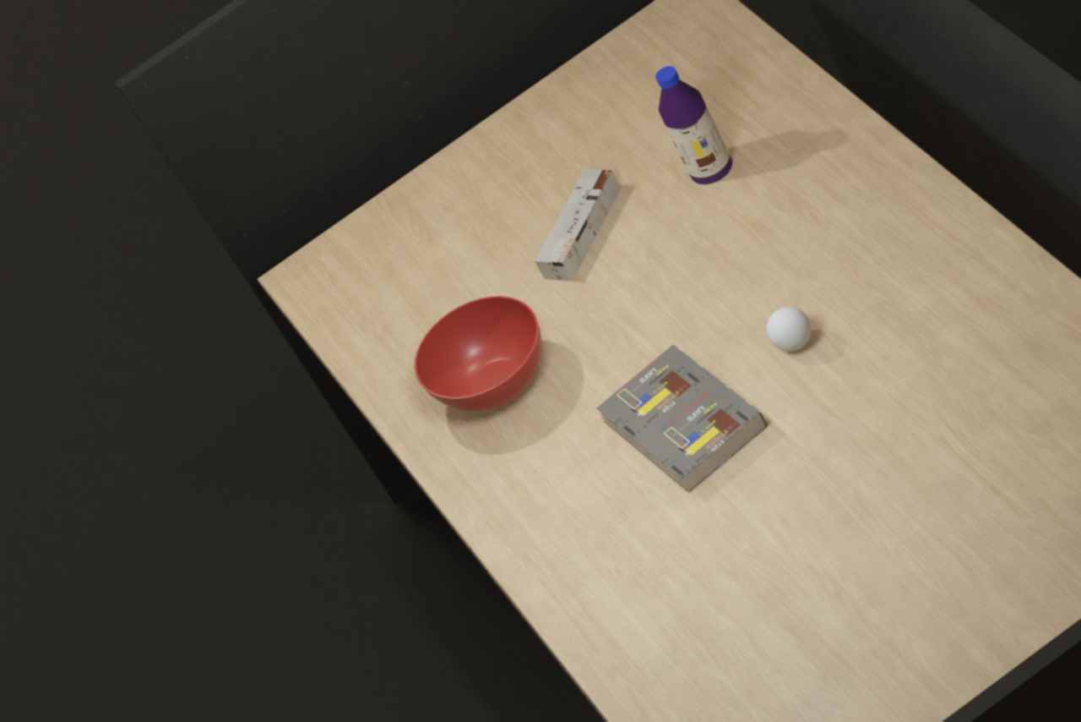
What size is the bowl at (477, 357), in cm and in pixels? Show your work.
Actual size ≈ 17.5 cm
Edge pixels: (433, 398), (530, 309)
Size in the image = sqrt((530 - 433)^2 + (398 - 309)^2) = 132 px
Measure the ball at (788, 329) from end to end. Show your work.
Actual size ≈ 5.5 cm
Edge pixels: (788, 307), (788, 350)
Size in the image = 350 - 307 = 43 px
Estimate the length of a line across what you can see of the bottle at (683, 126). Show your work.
Actual size ≈ 6.2 cm
Edge pixels: (669, 134), (710, 114)
Size in the image = sqrt((710 - 669)^2 + (134 - 114)^2) = 46 px
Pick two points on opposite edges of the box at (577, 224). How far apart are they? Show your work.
Actual size ≈ 5.9 cm
Edge pixels: (559, 214), (596, 234)
Size in the image = sqrt((596 - 559)^2 + (234 - 214)^2) = 42 px
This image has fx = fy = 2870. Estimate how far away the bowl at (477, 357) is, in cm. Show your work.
Depth = focal length * actual size / size in the image = 2870 * 17.5 / 132 = 380.5 cm
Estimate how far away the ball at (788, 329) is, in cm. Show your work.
Depth = focal length * actual size / size in the image = 2870 * 5.5 / 43 = 367.1 cm
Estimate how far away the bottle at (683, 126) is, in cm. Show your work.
Depth = focal length * actual size / size in the image = 2870 * 6.2 / 46 = 386.8 cm
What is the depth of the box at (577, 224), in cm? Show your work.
Depth = focal length * actual size / size in the image = 2870 * 5.9 / 42 = 403.2 cm
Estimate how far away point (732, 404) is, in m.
3.632
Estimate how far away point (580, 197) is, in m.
3.995
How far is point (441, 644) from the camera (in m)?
4.427
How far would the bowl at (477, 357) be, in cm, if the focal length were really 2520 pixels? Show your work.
Depth = focal length * actual size / size in the image = 2520 * 17.5 / 132 = 334.1 cm
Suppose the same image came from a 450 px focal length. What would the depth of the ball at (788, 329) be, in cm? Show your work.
Depth = focal length * actual size / size in the image = 450 * 5.5 / 43 = 57.6 cm
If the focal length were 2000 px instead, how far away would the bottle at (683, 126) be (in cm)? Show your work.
Depth = focal length * actual size / size in the image = 2000 * 6.2 / 46 = 269.6 cm
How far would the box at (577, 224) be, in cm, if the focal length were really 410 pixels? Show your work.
Depth = focal length * actual size / size in the image = 410 * 5.9 / 42 = 57.6 cm
